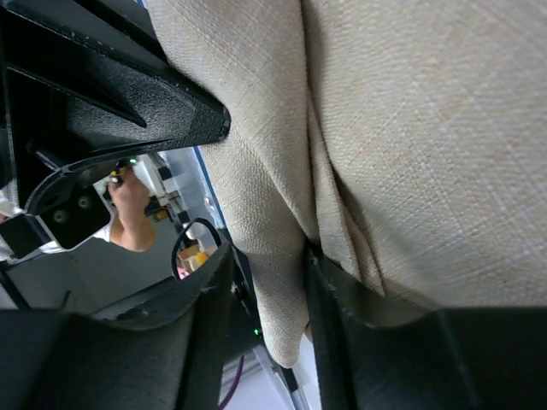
[INFO] the point at x=189, y=396 camera distance: 0.084 metres
[INFO] lens-to-point at x=454, y=257 distance: 0.075 metres
[INFO] sensor-to-point at x=361, y=201 distance: 0.100 metres
[INFO] the point at x=504, y=178 distance from the point at x=381, y=286: 0.058 metres
[INFO] camera range to the point at x=55, y=166: 0.138 metres
[INFO] estimated depth of the point at x=444, y=149: 0.066 metres
[INFO] range the point at x=454, y=257 to the point at x=189, y=396: 0.073 metres
[INFO] camera range to the point at x=381, y=286: 0.106 metres
